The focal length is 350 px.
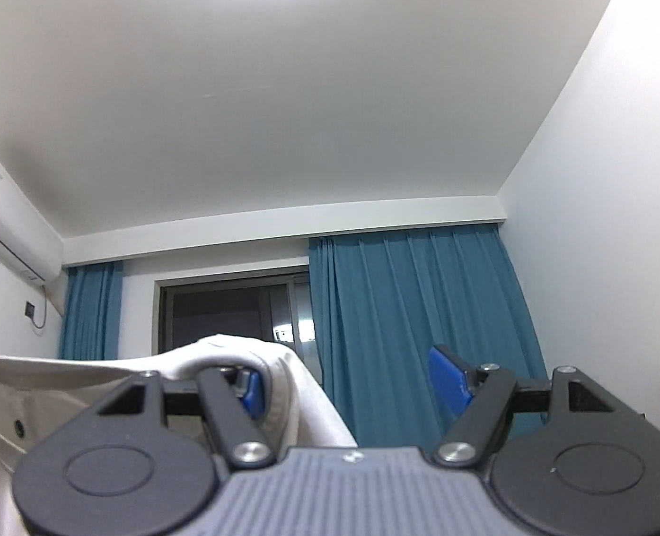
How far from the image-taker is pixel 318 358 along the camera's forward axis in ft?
6.848

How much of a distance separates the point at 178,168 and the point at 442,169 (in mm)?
1573

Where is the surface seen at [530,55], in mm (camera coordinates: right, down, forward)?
(961, -1056, 1283)

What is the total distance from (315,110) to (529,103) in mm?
1193

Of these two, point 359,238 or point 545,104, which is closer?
point 545,104

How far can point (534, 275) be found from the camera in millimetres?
2070

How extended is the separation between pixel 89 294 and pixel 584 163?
3.252 metres

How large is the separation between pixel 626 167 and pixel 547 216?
0.720m

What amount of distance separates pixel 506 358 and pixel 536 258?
688 millimetres

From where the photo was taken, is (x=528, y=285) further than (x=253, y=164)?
Yes

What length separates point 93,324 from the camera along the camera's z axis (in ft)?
6.635

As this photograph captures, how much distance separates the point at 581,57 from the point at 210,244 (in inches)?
96.00

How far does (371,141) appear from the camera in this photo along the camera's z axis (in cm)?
180.1

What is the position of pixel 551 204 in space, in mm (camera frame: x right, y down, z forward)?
(1332, -385, 1796)

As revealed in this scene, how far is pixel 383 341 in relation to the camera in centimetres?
206.9

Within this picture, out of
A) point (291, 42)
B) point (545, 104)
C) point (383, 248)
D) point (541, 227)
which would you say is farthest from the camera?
point (383, 248)

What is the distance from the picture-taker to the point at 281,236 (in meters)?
2.178

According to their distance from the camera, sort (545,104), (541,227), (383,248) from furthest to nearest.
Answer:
(383,248), (541,227), (545,104)

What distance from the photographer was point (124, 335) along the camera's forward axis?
213.6 cm

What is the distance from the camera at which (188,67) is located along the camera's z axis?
1.215 m

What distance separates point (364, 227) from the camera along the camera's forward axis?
2242mm

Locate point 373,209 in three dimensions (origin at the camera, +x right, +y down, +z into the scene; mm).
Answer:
(283, -392, 2302)

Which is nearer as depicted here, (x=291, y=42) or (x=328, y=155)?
(x=291, y=42)
